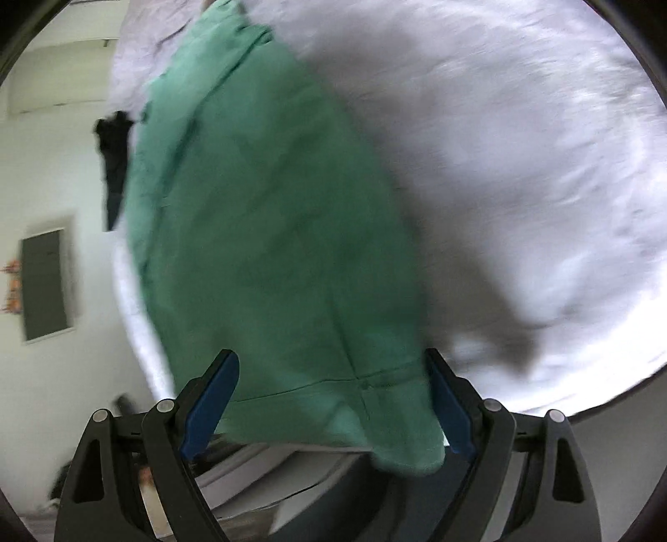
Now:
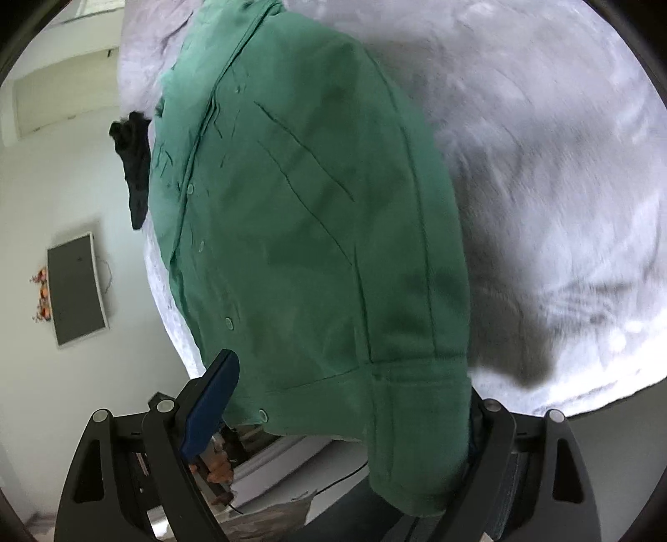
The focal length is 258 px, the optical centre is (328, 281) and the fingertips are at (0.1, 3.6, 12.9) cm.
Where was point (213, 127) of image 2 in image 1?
[193, 145]
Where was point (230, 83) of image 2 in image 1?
[214, 104]
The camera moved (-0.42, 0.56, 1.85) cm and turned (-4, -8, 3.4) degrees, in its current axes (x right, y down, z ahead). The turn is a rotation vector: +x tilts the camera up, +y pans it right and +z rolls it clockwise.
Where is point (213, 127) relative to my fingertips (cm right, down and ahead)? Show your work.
Match in image 1: (193, 145)
Lens distortion: too large to triangulate
Depth by eye ≈ 21.9 cm
Right of the camera ≈ -12.3 cm
Down from the camera ≈ -16.4 cm
Offset = (right, down, depth) - fingertips = (-12.3, -16.4, 21.9) - (0.1, 3.6, 12.9) = (-12.4, -20.0, 9.0) cm
Between the fingers? no
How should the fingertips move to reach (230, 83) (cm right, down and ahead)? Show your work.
Match in image 1: (214, 104)
Lens distortion: too large to triangulate
Depth by eye ≈ 17.4 cm
Right of the camera ≈ -9.2 cm
Down from the camera ≈ -18.6 cm
Offset = (right, down, depth) - fingertips = (-9.2, -18.6, 17.4) - (0.1, 3.6, 12.9) = (-9.3, -22.2, 4.5) cm
Between the fingers? no
